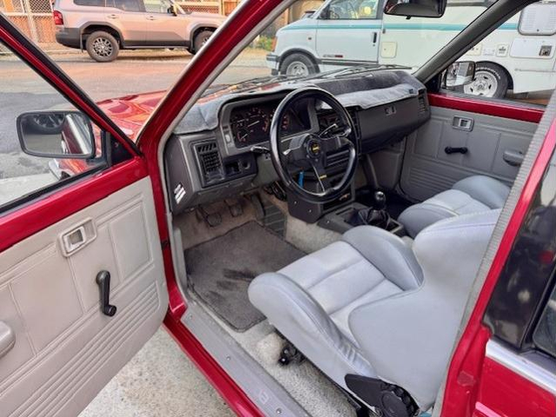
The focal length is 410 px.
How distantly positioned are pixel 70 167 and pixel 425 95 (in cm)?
234

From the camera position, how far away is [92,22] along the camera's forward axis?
8711 mm

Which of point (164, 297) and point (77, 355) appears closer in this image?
point (77, 355)

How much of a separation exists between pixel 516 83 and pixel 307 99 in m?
3.27

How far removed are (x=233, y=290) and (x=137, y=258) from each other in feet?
2.82

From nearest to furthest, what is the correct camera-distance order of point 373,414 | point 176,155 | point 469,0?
point 373,414, point 176,155, point 469,0

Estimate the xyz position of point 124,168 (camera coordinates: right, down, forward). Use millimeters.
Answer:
(-489, -126, 1312)

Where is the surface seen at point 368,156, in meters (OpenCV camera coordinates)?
(0.69, -0.39, 3.11)

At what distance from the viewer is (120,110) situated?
194 cm

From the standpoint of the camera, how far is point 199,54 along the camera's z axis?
1109 mm

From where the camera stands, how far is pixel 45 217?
3.34 feet

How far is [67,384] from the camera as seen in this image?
46.3 inches

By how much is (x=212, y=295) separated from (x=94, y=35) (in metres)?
8.82

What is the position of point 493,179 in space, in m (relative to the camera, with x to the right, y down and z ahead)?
(1.27, -0.17, 2.42)

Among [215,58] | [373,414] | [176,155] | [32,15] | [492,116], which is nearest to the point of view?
[215,58]

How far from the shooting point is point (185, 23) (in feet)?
30.2

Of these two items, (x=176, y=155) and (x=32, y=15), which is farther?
(x=32, y=15)

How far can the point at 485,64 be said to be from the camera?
4.24 metres

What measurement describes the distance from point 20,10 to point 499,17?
265 inches

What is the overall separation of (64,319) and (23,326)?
128 millimetres

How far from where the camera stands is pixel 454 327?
902 mm

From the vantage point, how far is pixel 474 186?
235 centimetres

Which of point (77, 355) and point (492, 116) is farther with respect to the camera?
point (492, 116)
